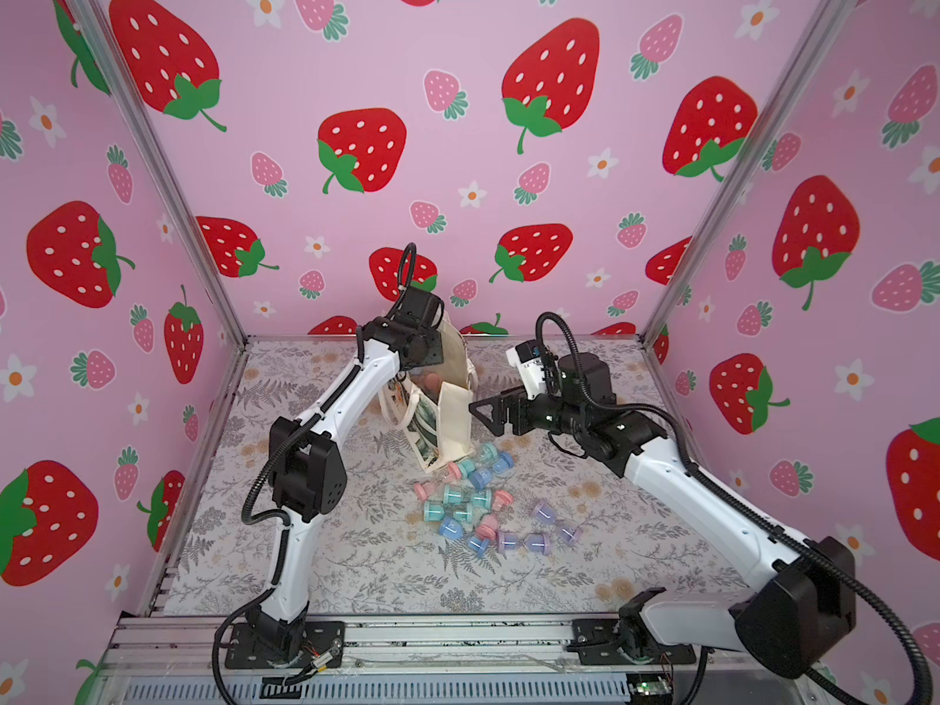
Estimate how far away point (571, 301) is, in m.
1.184
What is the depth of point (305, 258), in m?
1.070
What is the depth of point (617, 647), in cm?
74.2
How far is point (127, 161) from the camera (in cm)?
80.3
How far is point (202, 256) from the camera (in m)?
1.025
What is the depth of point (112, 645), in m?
0.761
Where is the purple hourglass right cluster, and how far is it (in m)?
(544, 512), 0.882 m
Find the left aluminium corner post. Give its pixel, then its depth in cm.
(141, 119), 79.9 cm
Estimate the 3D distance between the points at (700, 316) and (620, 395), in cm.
26.2
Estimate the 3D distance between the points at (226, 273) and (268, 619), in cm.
82.8
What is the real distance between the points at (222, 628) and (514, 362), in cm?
63.2
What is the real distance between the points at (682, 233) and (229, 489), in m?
1.211
